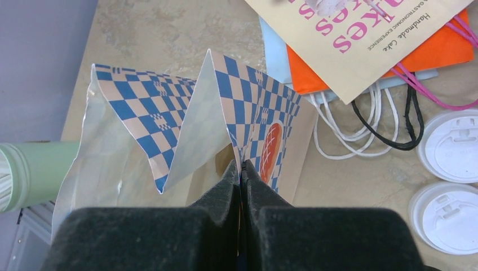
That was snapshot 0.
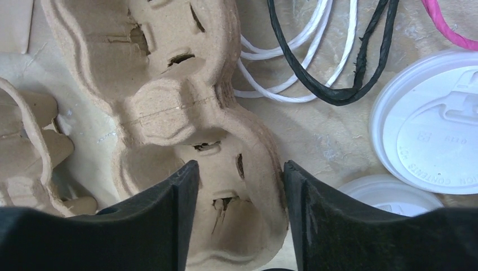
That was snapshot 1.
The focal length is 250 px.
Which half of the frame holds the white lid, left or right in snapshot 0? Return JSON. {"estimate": "right"}
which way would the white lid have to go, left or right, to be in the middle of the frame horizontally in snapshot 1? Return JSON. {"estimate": "left"}
